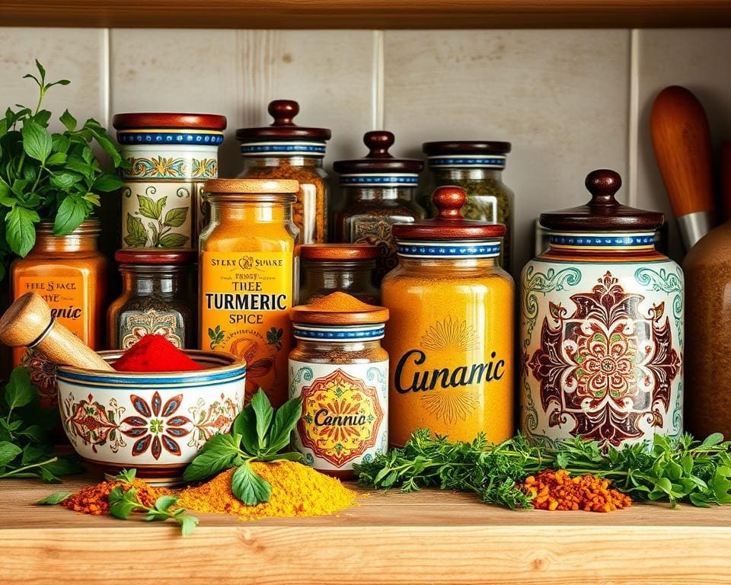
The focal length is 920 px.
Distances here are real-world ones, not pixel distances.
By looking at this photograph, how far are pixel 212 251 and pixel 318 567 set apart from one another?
14.2 inches

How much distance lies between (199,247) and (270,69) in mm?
321

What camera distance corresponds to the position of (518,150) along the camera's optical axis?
47.3 inches

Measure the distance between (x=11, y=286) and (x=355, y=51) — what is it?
0.51 metres

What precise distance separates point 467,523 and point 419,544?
0.05 metres

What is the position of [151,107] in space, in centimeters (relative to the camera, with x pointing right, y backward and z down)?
(-28, -119, -24)

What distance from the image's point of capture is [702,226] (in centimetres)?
115

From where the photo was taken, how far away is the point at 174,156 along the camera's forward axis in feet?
3.44

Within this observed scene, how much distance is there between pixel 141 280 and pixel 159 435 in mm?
223

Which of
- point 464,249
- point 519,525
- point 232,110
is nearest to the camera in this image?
point 519,525

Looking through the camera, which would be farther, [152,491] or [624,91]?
[624,91]

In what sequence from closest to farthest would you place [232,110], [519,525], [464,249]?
[519,525], [464,249], [232,110]

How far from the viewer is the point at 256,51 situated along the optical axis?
46.8 inches

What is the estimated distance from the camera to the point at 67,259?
1.03 metres

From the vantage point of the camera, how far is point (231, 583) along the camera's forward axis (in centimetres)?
76

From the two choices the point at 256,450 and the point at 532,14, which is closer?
the point at 256,450

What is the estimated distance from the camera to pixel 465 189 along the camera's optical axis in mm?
1110

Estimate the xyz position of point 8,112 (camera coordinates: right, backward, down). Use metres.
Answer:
(-0.40, -1.02, -0.20)

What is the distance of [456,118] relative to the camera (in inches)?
47.3

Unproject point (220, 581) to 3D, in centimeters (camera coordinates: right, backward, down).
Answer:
(-12, -76, 24)

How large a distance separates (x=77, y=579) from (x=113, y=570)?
31 millimetres

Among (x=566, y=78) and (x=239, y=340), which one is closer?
(x=239, y=340)

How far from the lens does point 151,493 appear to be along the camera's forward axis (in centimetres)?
82
